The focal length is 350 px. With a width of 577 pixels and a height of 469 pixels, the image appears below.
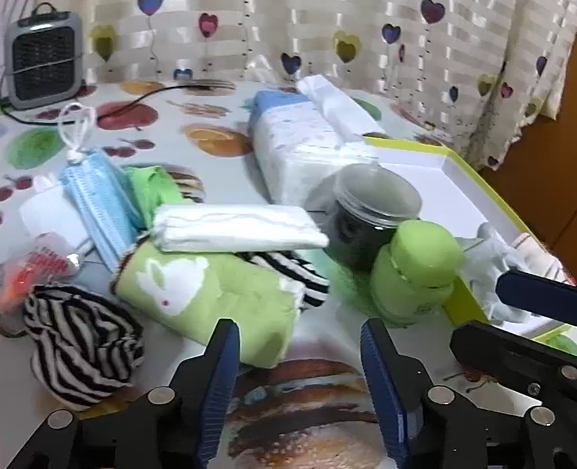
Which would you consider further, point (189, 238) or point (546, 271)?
point (546, 271)

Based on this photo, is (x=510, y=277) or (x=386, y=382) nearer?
(x=386, y=382)

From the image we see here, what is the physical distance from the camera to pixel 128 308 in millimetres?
204

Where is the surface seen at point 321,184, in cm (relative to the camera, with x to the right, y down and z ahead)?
(2.8, -4.2, 29.3)

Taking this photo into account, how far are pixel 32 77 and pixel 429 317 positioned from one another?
54.7cm

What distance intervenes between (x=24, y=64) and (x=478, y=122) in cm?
114.5

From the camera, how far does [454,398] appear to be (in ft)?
0.238

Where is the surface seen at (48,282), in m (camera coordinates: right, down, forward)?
(-0.143, 0.028, 0.173)

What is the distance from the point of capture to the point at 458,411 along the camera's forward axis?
0.068 m

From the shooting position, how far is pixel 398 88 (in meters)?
0.807

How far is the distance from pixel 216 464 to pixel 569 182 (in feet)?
3.703

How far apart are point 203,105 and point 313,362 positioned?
38.0cm

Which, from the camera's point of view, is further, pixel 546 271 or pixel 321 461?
pixel 546 271

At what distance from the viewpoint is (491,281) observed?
0.236m

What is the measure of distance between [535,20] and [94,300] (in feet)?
3.704

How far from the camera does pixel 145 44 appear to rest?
52.8 centimetres

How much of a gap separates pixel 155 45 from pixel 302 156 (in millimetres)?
458

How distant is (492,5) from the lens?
666 millimetres

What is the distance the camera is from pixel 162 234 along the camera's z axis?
0.185 m

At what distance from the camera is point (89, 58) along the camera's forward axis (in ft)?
1.682

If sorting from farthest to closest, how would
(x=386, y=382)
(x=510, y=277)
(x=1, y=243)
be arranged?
(x=1, y=243) > (x=510, y=277) > (x=386, y=382)

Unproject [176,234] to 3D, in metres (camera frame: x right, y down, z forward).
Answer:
(-0.061, 0.000, 0.185)

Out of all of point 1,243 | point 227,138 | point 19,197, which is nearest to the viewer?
point 1,243
